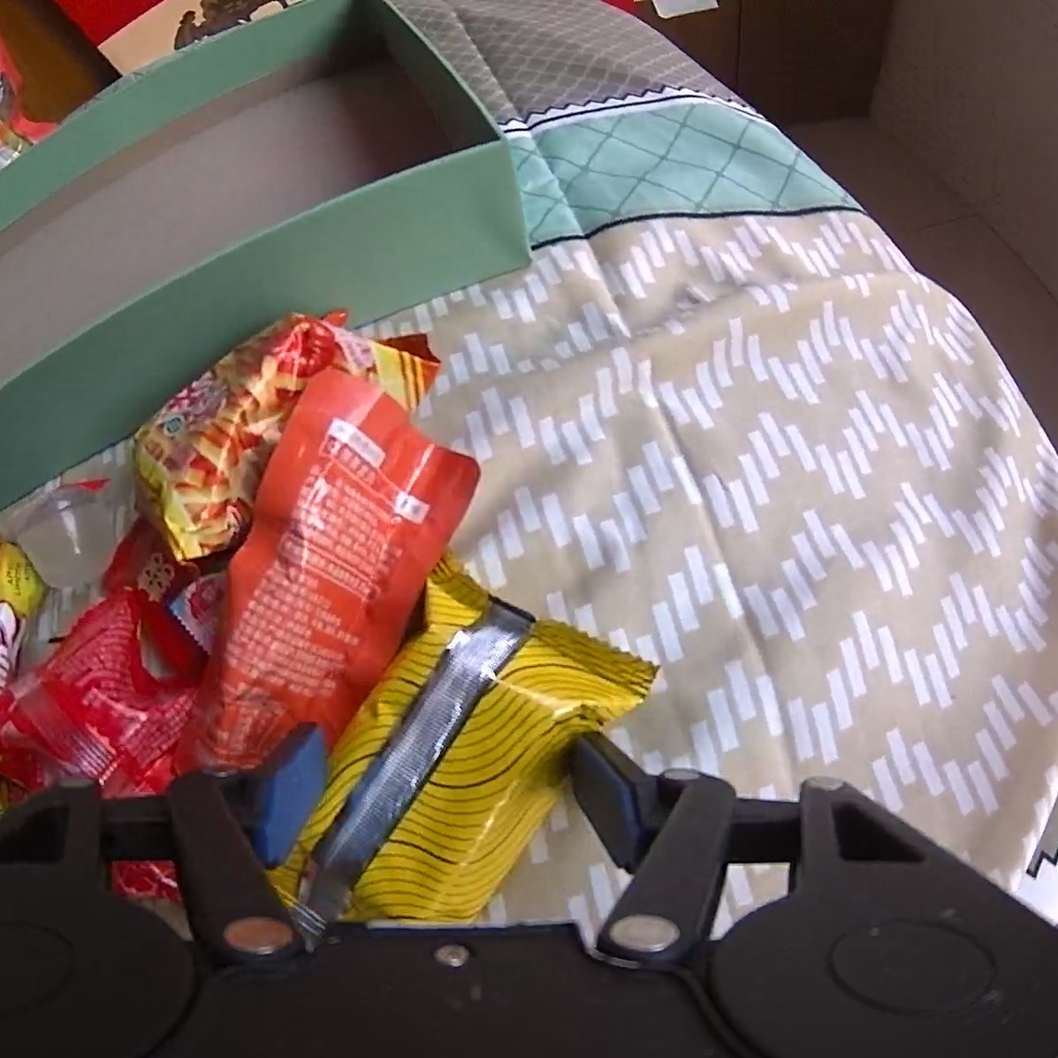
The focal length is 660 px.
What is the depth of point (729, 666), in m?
0.17
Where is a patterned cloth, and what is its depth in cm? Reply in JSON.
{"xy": [760, 460], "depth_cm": 18.5}
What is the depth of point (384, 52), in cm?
29.7
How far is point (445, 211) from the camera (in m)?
0.19
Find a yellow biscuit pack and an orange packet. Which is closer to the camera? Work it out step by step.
Yellow biscuit pack: pixel (446, 772), depth ~ 13.0 cm
Orange packet: pixel (362, 505), depth ~ 17.1 cm
Comparison: 13.0 < 17.1
Closer to the camera: yellow biscuit pack
